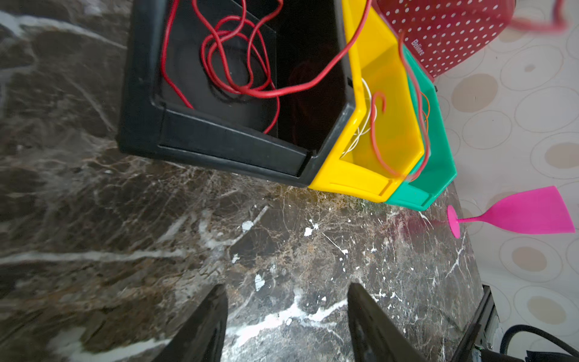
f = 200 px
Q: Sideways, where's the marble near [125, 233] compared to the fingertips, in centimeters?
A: left 8.6 cm
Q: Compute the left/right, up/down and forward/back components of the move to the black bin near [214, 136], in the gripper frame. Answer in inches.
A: left 1.6 in, up 2.3 in, forward 1.8 in
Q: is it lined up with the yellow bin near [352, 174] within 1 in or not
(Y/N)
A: N
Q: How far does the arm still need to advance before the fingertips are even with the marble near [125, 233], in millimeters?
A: 23 mm
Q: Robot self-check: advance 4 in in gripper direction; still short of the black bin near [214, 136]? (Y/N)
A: N
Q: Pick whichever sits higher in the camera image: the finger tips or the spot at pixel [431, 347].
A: the finger tips
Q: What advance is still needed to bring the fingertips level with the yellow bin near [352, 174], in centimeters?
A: 10.2 cm
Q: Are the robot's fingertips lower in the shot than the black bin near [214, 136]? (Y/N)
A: Y
